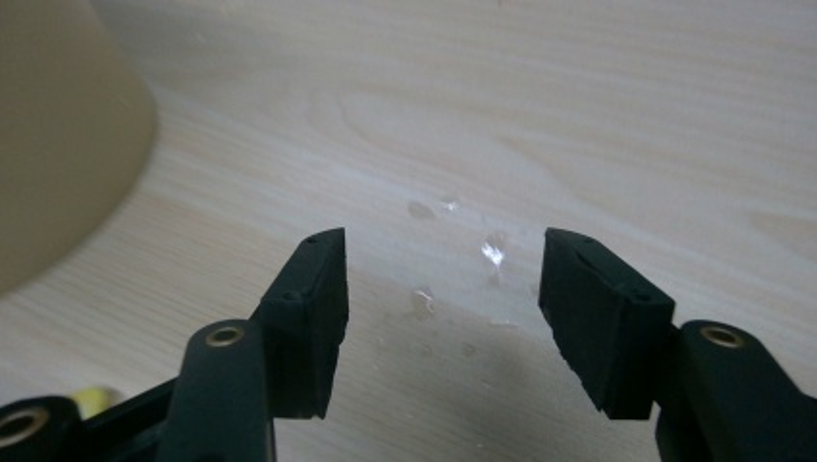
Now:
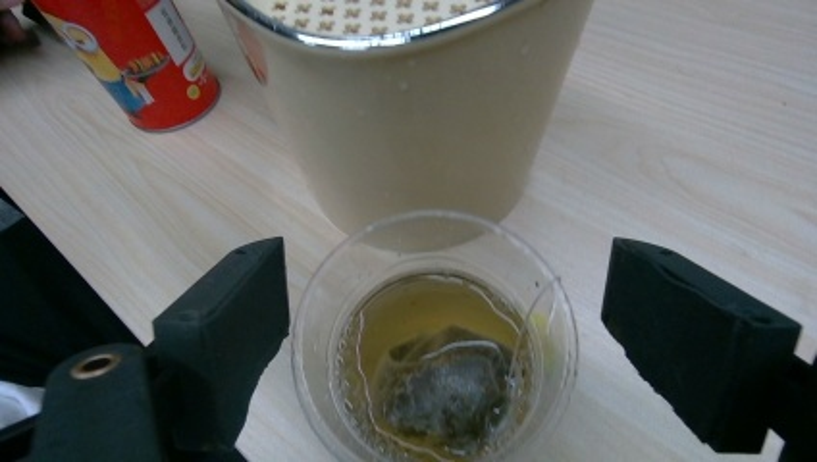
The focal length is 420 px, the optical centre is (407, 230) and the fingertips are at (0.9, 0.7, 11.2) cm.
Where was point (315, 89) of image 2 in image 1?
out of view
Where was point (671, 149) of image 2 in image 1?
[356, 83]
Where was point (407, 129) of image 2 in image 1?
out of view
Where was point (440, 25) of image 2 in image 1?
out of view
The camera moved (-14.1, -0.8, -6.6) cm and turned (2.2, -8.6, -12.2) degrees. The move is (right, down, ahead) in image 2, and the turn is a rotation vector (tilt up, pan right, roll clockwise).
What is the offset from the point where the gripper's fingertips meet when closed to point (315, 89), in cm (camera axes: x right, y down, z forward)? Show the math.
In image 1: out of view, so can't triangulate
Estimated depth ≈ 13.7 cm
Right of the camera = (x - centre x) × depth / focal length = (315 - 407) × 13.7 / 420 = -3.0 cm
Down from the camera = (y - centre y) × depth / focal length = (89 - 230) × 13.7 / 420 = -4.6 cm
Offset = (right, down, depth) - fingertips = (-3.0, -4.6, 13.7) - (0.9, 0.7, 11.2) = (-3.9, -5.3, 2.5) cm
Between the fingers? no
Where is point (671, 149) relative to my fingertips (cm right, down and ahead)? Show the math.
In image 1: (356, 83)
Lens distortion: small
Corrected for the turn = (356, 83) rotated by (-2.2, 8.6, 12.2) degrees = (449, 100)
Parallax in x = 449 - 671 = -222 px
Pixels from centre = 449 - 407 = 42 px
Depth = (focal length × move right - pixels from centre × move ahead) / parallax = (420 × (-14.1) - 42 × (-6.6)) / (-222) = (-5922 - (-277.2)) / (-222) = -5644.8 / (-222) = 25.4 cm
Right of the camera ≈ 16.1 cm
Down from the camera ≈ -5.0 cm
Offset = (right, down, depth) - fingertips = (16.1, -5.0, 25.4) - (0.9, 0.7, 11.2) = (15.2, -5.7, 14.2) cm
Between the fingers? no
